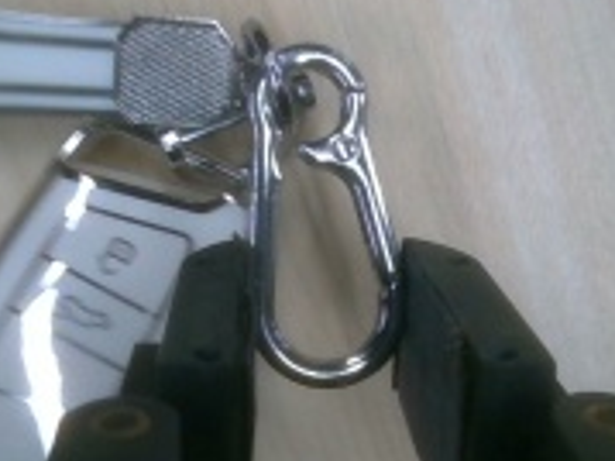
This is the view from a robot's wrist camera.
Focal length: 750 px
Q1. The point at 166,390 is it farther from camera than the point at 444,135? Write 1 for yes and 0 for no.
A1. 0

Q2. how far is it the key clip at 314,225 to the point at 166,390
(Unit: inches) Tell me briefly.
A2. Close to 2.0 inches.

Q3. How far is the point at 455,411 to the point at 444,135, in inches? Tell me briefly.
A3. About 2.5 inches, straight-line.

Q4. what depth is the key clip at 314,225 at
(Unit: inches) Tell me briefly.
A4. Its depth is about 4.7 inches.

